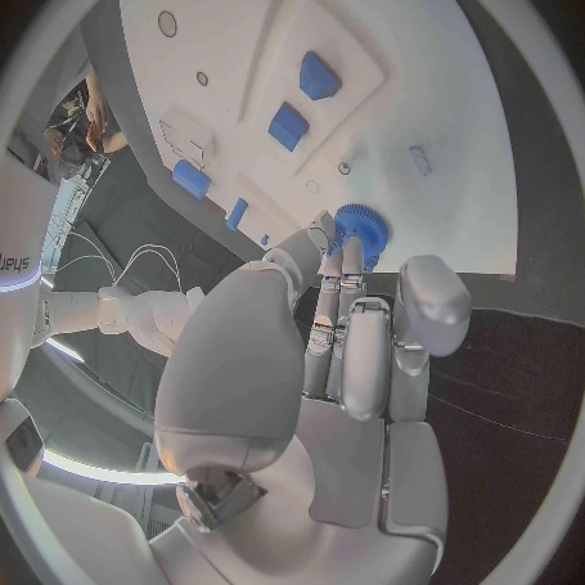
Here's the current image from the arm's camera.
> Compute the depth of pixel [184, 199] in camera coordinates. (Unit: centimeters) Roughly is fine. Say it as you would aloud.
forty-six centimetres
> Compute the depth of pixel [243, 165] in camera coordinates. (Unit: centimeters) Roughly is fine. Say it as you would aloud.
eighteen centimetres
> Compute the depth of pixel [142, 244] in camera coordinates. (Unit: centimeters) Roughly is fine. Say it as you would aloud.
ninety-one centimetres
